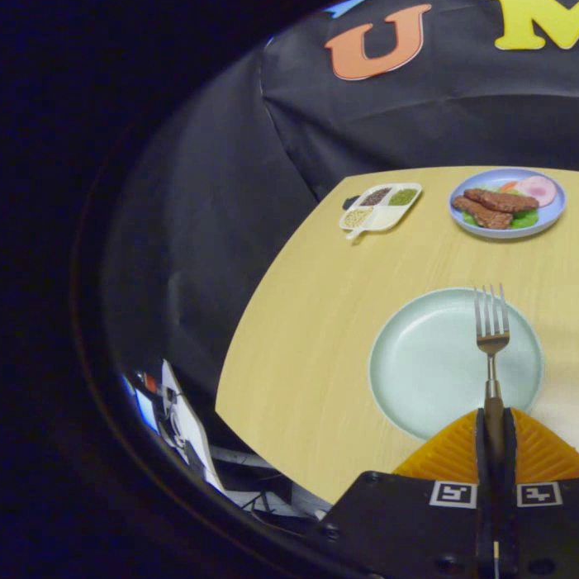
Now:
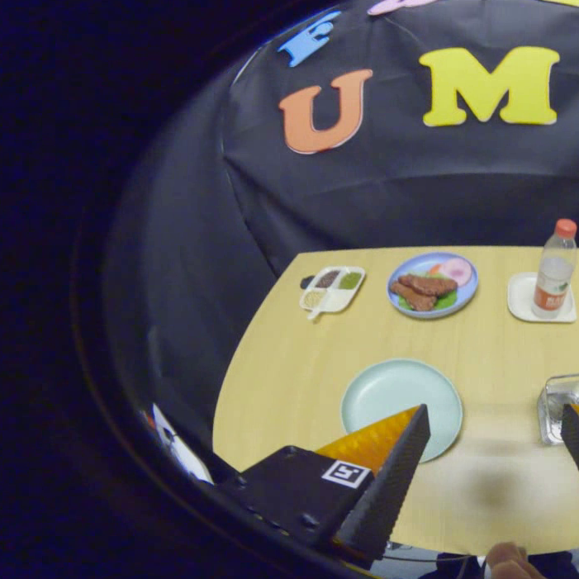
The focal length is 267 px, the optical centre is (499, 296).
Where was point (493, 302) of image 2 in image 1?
out of view
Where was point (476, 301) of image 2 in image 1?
[563, 225]
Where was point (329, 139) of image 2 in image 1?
[384, 64]
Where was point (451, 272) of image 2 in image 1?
[530, 191]
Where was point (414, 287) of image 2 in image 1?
[484, 202]
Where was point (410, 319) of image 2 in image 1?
[478, 239]
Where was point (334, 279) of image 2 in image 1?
[383, 196]
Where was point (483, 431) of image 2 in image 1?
[563, 394]
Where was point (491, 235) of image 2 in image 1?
[573, 163]
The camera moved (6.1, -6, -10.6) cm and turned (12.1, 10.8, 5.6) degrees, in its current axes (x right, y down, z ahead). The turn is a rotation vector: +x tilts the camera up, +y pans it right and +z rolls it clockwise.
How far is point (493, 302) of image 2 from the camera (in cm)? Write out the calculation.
Match in image 1: out of view, so can't triangulate
Depth ~ 55.7 cm
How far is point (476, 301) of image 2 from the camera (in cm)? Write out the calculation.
Match in image 1: (563, 225)
Lens distortion: too large to triangulate
Depth ~ 55.9 cm
